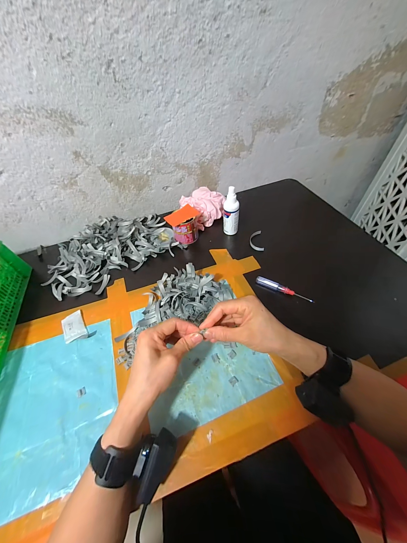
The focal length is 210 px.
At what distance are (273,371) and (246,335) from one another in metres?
0.12

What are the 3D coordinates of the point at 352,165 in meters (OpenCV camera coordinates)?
(0.570, -0.405, 0.786)

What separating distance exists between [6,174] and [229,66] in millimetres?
545

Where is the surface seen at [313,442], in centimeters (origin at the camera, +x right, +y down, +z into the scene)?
(39.0, 60.5, 72.5)

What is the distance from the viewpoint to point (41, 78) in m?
0.37

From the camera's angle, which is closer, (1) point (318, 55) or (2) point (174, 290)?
(2) point (174, 290)

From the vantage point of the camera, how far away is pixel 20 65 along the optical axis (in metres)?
0.35

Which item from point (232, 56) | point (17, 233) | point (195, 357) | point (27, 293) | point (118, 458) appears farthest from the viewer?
point (17, 233)

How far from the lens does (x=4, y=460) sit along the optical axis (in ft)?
0.97

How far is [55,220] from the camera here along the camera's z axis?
1.812 ft

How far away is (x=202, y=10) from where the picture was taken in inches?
14.84

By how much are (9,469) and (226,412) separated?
31.7 centimetres

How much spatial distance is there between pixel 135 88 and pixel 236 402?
0.62 meters

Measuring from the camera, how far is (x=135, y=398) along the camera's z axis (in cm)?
24.6

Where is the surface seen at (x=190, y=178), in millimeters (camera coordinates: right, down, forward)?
(-39, -272, 601)

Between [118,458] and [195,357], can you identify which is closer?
[118,458]

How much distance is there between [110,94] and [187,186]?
0.27 metres

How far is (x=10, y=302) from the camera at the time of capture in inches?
17.94

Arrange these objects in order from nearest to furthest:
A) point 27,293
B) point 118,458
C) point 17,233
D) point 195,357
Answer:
point 118,458, point 195,357, point 27,293, point 17,233

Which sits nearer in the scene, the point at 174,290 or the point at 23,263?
the point at 174,290

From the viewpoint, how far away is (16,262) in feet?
1.65

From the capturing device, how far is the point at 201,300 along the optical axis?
1.397ft

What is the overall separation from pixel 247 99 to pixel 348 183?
1.979ft
